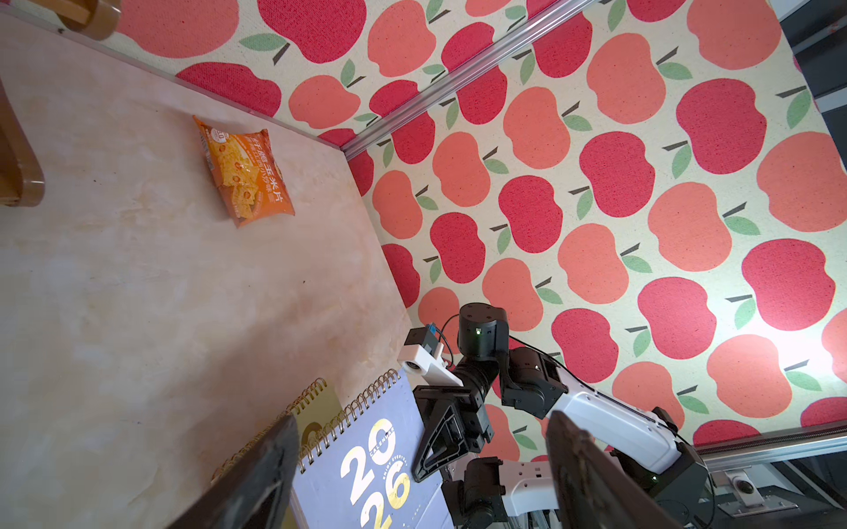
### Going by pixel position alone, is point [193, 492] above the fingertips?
No

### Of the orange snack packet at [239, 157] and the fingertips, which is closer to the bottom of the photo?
The fingertips

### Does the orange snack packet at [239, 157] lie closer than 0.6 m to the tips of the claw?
Yes

